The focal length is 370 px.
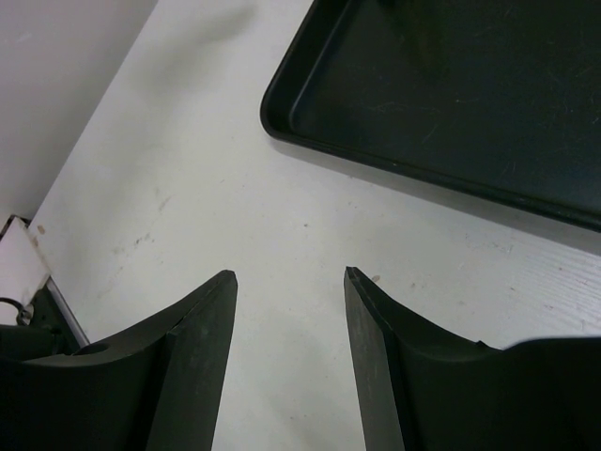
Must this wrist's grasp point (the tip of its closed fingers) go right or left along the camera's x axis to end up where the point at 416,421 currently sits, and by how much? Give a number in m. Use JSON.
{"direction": "right", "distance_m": 0.024}

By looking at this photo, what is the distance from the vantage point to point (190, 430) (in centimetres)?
8.7

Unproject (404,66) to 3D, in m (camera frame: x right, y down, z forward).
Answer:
(0.077, -0.122, 0.276)

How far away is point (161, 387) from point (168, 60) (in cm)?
50.5

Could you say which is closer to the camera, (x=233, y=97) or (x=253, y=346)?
(x=253, y=346)

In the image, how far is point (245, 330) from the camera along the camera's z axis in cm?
28.1

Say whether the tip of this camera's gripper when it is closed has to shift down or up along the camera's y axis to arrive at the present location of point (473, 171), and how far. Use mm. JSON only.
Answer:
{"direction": "up", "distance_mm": 54}

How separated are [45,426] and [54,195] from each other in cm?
60.7

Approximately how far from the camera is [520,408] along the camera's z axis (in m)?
0.03

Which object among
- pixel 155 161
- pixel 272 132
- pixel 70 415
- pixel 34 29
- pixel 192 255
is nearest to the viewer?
pixel 70 415

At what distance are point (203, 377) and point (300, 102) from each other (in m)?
0.27

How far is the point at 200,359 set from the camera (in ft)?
0.31

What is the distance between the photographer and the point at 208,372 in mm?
103

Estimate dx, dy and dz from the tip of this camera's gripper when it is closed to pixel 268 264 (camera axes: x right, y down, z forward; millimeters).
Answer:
(-22, 9, 140)

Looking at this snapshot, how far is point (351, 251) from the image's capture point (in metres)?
0.25

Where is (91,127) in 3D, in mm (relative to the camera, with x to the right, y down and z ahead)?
(-315, -152, 547)

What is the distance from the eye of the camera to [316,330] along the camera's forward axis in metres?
0.25

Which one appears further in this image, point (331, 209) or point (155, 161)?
point (155, 161)

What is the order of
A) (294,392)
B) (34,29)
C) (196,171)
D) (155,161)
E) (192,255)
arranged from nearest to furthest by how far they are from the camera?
(294,392) < (192,255) < (196,171) < (155,161) < (34,29)

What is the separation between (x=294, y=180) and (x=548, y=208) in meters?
0.18

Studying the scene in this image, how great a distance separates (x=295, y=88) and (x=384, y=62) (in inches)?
3.10

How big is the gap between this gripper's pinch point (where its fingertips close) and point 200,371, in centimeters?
6.0

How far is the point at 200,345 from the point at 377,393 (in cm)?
4.6

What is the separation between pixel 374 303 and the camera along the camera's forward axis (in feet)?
0.34

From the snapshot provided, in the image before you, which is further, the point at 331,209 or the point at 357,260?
the point at 331,209

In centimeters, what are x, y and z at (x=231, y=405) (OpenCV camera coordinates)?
(-5.1, 12.9, 26.7)

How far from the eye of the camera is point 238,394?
0.27 metres
